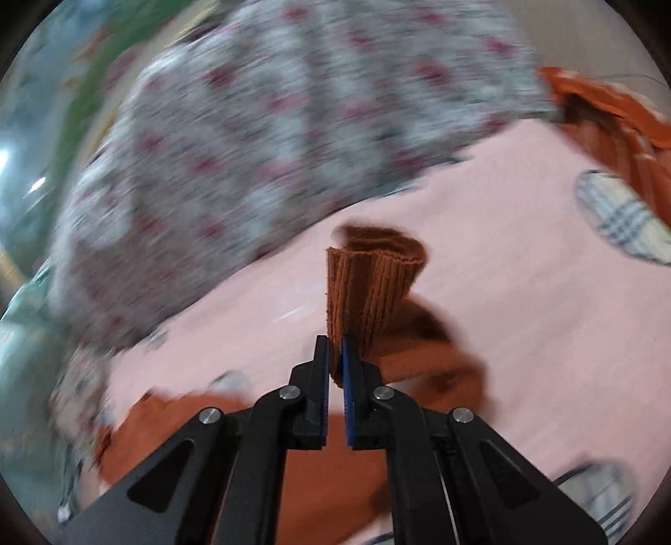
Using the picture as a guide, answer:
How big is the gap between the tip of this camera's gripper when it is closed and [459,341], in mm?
112

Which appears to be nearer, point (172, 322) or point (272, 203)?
point (272, 203)

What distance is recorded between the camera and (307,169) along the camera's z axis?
13.55 inches

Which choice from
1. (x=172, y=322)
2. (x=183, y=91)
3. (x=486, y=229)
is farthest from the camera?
(x=172, y=322)

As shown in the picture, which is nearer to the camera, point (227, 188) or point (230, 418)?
point (230, 418)

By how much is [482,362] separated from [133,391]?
68.9cm

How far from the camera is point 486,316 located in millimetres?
179

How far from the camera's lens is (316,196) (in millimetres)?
362

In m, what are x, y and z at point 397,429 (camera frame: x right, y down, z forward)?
(0.019, 0.044, 0.064)

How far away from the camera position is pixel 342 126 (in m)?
0.312

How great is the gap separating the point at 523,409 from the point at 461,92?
387 mm

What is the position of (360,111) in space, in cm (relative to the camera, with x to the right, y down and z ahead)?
(3.7, -22.6, 30.0)

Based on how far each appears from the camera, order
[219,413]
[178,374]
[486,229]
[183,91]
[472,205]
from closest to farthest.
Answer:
[219,413] < [486,229] < [472,205] < [183,91] < [178,374]

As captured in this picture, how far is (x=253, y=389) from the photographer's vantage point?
0.904 feet

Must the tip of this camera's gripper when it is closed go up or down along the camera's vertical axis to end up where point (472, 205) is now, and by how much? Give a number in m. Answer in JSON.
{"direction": "up", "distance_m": 0.113}

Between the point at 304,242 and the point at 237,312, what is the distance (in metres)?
0.150

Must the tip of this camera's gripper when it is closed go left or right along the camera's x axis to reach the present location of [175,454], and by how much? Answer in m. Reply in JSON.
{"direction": "left", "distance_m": 0.047}

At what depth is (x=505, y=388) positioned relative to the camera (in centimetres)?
13.9

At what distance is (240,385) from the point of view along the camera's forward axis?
0.960 feet

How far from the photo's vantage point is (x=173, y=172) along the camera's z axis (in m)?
0.335

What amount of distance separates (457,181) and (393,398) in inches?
10.89

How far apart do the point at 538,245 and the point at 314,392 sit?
224mm

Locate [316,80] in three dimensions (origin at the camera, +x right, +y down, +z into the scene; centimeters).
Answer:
(-2.3, -27.0, 27.9)

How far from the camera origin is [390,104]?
29.0 cm

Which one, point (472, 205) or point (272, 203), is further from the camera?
point (272, 203)

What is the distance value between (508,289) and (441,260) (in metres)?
0.072

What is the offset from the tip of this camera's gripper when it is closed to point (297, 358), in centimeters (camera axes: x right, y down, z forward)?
(-3.9, 5.1, 13.6)
